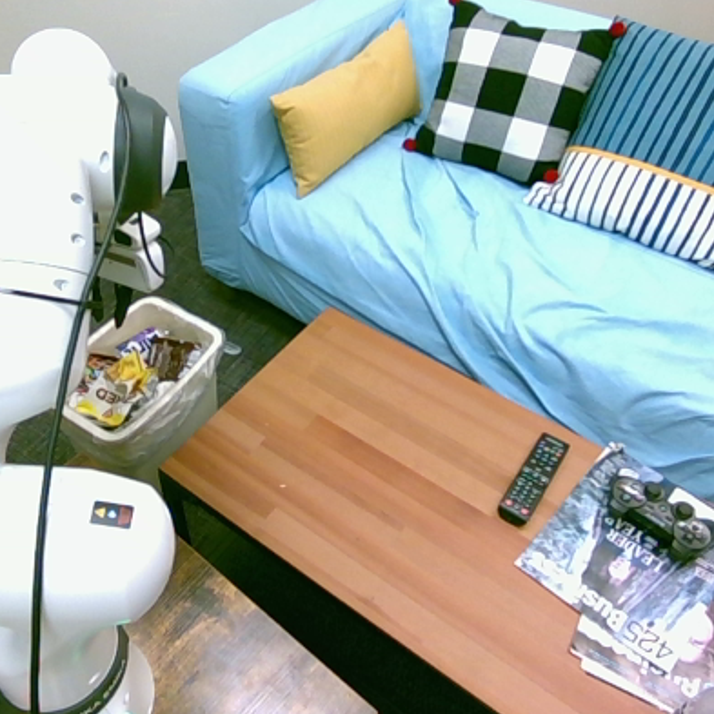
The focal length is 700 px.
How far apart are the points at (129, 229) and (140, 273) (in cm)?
7.2
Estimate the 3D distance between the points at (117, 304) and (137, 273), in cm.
9.2
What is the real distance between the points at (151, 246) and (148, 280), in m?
0.054
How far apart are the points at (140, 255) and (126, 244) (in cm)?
2.7
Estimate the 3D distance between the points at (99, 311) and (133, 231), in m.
0.197
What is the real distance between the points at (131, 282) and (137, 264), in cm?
3.6
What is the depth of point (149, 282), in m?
1.103
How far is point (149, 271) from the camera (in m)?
1.092
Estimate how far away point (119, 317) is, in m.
1.188
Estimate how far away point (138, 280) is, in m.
1.114
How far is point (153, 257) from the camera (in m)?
1.093
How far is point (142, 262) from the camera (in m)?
1.083
